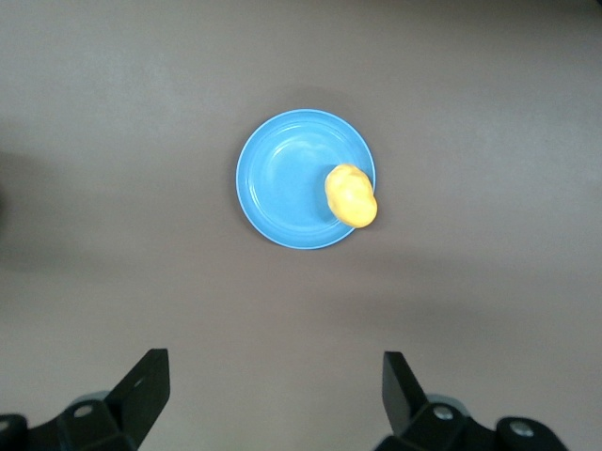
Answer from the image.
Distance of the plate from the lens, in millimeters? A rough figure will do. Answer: about 538 mm
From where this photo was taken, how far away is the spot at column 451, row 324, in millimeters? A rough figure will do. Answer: about 587 mm
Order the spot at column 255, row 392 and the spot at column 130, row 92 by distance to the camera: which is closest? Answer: the spot at column 130, row 92
